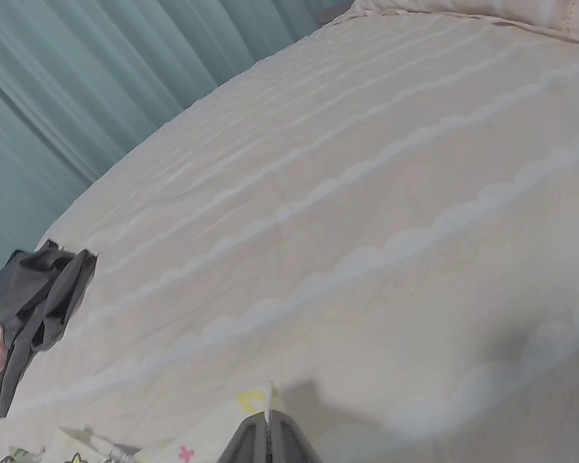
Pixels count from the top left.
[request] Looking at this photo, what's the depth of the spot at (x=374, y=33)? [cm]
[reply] 48.5 cm
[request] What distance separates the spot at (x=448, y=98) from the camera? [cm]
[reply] 21.2 cm
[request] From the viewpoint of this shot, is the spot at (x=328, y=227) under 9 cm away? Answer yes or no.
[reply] No
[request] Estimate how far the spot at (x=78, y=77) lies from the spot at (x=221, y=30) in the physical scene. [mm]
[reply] 701 mm
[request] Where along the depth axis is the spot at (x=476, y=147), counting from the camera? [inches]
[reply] 6.3 in
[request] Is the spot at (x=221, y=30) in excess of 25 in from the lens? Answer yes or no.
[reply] Yes
